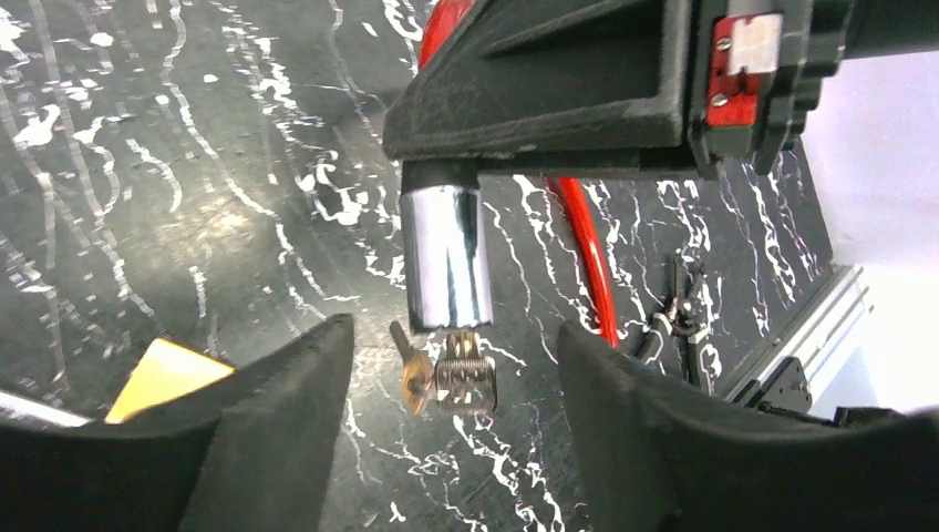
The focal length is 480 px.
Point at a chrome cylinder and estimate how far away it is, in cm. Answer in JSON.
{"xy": [441, 207], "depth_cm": 12.9}
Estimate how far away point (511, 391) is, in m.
0.353
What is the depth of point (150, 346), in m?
0.233
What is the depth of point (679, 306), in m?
0.435
